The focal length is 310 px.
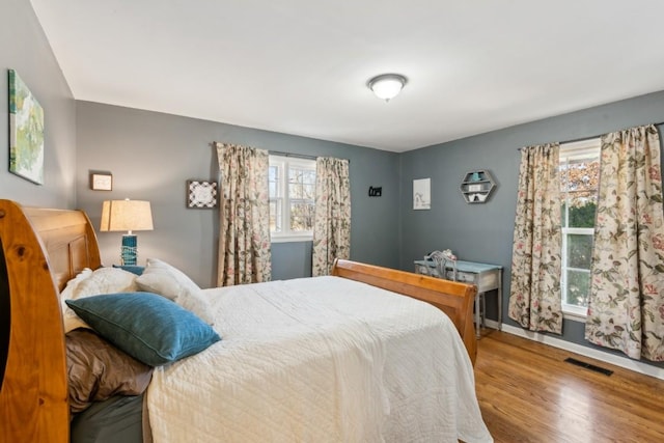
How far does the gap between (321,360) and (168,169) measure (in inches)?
108

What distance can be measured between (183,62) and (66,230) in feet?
4.30

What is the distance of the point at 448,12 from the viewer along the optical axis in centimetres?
165

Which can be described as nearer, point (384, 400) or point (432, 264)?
point (384, 400)

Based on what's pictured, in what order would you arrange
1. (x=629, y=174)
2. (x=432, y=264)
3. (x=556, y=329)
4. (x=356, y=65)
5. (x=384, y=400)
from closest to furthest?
1. (x=384, y=400)
2. (x=356, y=65)
3. (x=629, y=174)
4. (x=556, y=329)
5. (x=432, y=264)

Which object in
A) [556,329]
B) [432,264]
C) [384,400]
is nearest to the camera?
[384,400]

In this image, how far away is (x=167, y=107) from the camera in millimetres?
3057

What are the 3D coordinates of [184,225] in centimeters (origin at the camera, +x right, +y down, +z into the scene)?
(-156, 4, 332)

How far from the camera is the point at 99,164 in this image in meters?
2.94

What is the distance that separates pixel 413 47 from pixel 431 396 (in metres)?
2.04

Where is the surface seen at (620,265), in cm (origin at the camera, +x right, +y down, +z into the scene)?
(254, 38, 277)

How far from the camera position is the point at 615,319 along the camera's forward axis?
2.80 meters

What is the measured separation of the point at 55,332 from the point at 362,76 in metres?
2.29

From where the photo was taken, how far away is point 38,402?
2.90 ft

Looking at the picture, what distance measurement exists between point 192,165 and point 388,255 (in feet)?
10.1

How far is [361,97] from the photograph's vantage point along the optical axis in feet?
9.16

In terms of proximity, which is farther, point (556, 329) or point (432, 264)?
point (432, 264)

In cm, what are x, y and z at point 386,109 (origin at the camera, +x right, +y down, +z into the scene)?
(54, -111, 311)

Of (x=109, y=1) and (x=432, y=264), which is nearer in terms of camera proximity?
(x=109, y=1)

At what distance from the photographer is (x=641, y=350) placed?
266 centimetres

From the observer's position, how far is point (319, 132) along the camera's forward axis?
154 inches

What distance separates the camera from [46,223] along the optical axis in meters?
1.39

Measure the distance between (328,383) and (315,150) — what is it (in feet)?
10.8
